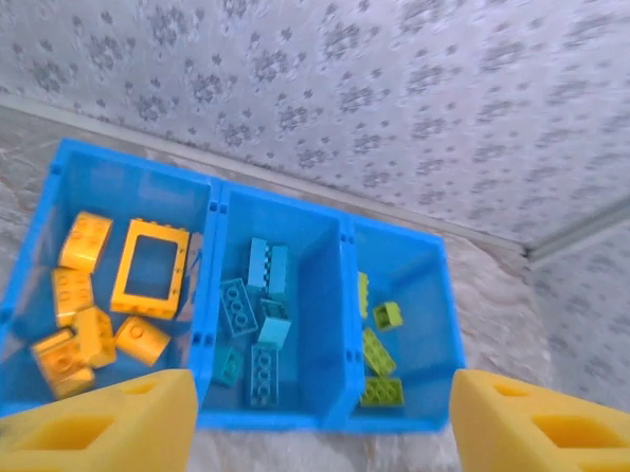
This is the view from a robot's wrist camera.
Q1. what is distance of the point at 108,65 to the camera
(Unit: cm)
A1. 47.9 centimetres

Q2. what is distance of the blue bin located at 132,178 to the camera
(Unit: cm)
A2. 41.7 centimetres

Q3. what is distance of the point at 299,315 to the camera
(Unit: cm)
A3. 53.3 centimetres

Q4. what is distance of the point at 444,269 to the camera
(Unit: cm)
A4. 53.6 centimetres

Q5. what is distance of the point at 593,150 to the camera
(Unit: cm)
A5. 61.8 centimetres

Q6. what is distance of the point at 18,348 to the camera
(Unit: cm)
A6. 34.0 centimetres

